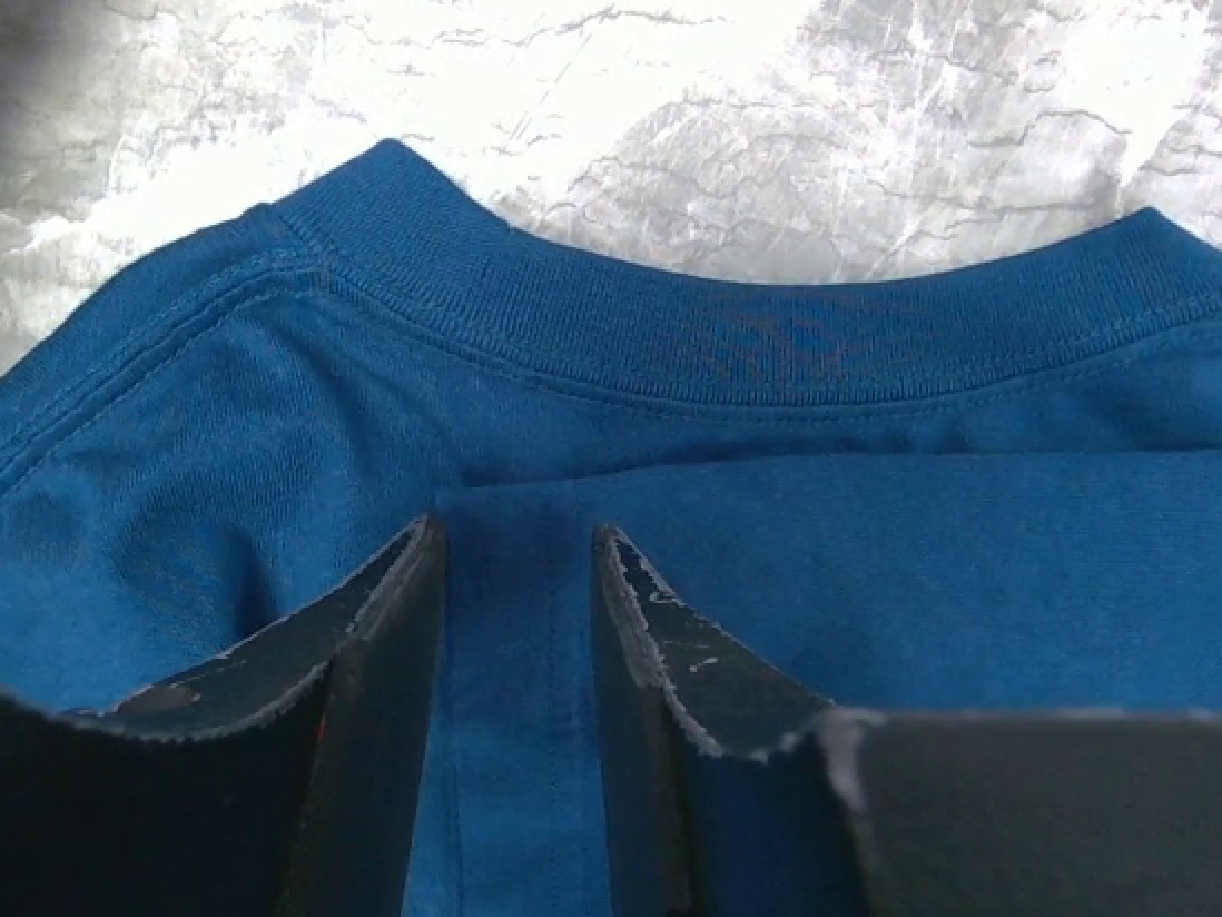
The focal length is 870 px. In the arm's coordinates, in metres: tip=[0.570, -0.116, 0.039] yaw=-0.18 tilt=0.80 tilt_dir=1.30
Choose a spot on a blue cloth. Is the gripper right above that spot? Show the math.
Blue cloth: pixel (962, 488)
Going straight down, the gripper lands at: (514, 533)
Offset right in the picture ≈ 0.084 m
Offset up in the picture ≈ 0.008 m
Picture right, in the arm's axes = (cos(yaw), sin(yaw)) = (cos(-0.18), sin(-0.18)) = (0.984, -0.179)
Picture up, in the arm's axes = (-sin(yaw), cos(yaw)) = (0.179, 0.984)
Move = offset right × picture right + offset up × picture up = 0.084 × (0.984, -0.179) + 0.008 × (0.179, 0.984) = (0.084, -0.007) m
Target = tip + move = (0.570, -0.116) + (0.084, -0.007) = (0.654, -0.123) m
Length of the move = √(0.084² + (-0.007)²) = 0.084 m
Lined up (within 0.02 m)? 0.084 ≥ 0.02, so no
